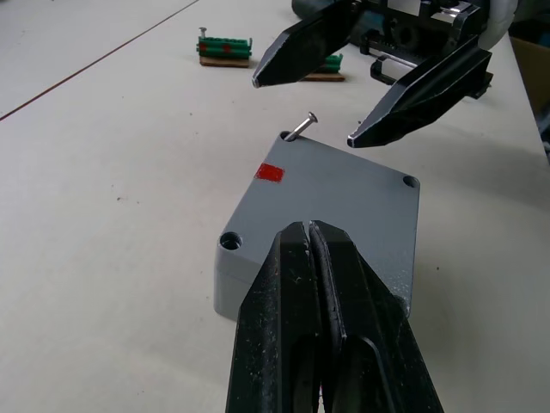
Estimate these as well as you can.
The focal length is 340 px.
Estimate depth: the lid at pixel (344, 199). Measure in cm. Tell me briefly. Measured from the camera, the lid at pixel (344, 199) is 14.3 cm away.
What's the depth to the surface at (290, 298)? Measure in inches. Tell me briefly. The distance between the lens and the surface at (290, 298) is 2.5 in.
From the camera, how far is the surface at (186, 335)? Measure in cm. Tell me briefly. The estimated depth of the surface at (186, 335) from the camera is 15.0 cm.
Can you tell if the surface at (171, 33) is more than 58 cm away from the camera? no
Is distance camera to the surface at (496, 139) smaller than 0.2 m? no
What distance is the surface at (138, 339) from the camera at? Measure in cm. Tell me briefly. The distance between the lens and the surface at (138, 339) is 14.5 cm.
